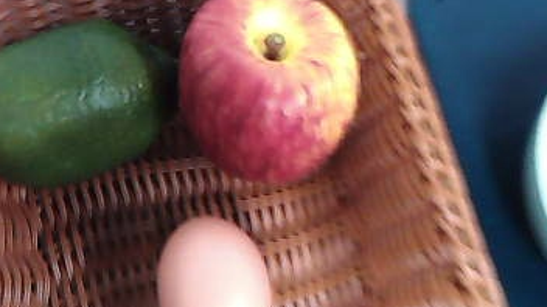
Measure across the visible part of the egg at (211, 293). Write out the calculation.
True size ≈ 4.2 cm
Edge pixels: (159, 293), (271, 293)
Size in the image = 271 - 159 = 112 px
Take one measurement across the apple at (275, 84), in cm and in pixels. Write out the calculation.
True size ≈ 6.6 cm
Edge pixels: (179, 84), (358, 84)
Size in the image = 358 - 179 = 179 px
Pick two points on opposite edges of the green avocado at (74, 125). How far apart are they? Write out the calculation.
True size ≈ 5.4 cm
Edge pixels: (40, 35), (93, 174)
Size in the image = √((93 - 40)² + (174 - 35)²) = 149 px
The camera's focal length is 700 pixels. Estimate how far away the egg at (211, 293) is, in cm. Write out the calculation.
Depth = focal length · true size / size in the image = 700 · 4.2 / 112 = 26.2 cm
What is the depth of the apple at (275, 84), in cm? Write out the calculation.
Depth = focal length · true size / size in the image = 700 · 6.6 / 179 = 25.8 cm
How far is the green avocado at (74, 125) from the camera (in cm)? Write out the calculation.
Depth = focal length · true size / size in the image = 700 · 5.4 / 149 = 25.4 cm
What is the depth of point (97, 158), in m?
0.272
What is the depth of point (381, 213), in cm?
30.0
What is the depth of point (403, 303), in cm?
29.5
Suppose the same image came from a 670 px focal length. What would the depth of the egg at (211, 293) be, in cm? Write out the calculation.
Depth = focal length · true size / size in the image = 670 · 4.2 / 112 = 25.1 cm
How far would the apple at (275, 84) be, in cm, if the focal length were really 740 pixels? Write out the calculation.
Depth = focal length · true size / size in the image = 740 · 6.6 / 179 = 27.3 cm
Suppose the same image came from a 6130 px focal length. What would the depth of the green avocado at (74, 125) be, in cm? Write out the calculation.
Depth = focal length · true size / size in the image = 6130 · 5.4 / 149 = 222.2 cm
